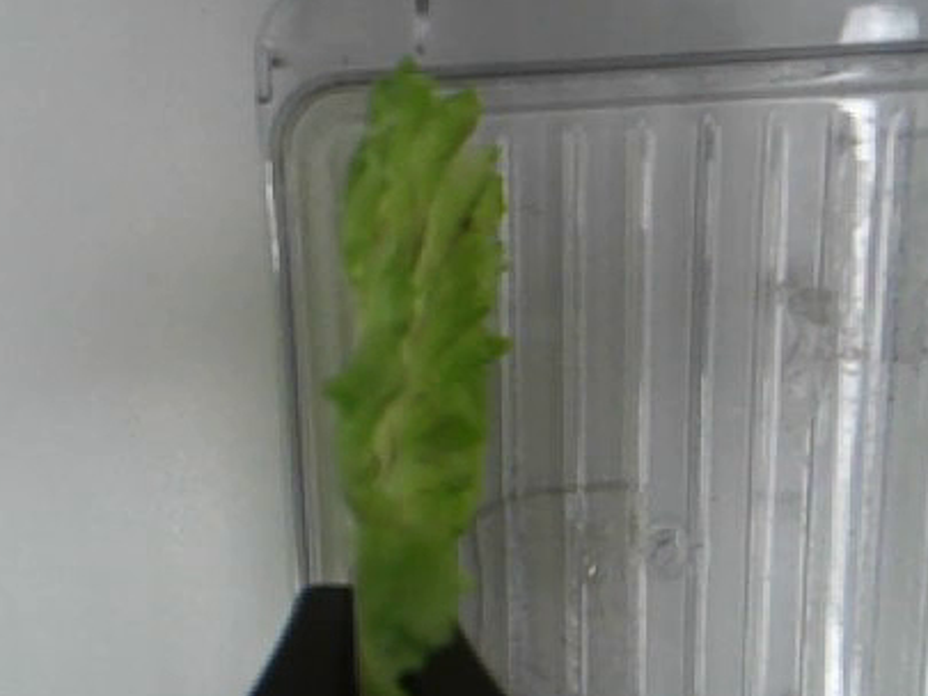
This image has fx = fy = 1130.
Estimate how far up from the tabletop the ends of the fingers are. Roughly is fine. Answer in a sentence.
The tips are 8 centimetres up.
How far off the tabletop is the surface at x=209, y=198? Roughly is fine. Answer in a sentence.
Its height is 0 centimetres.
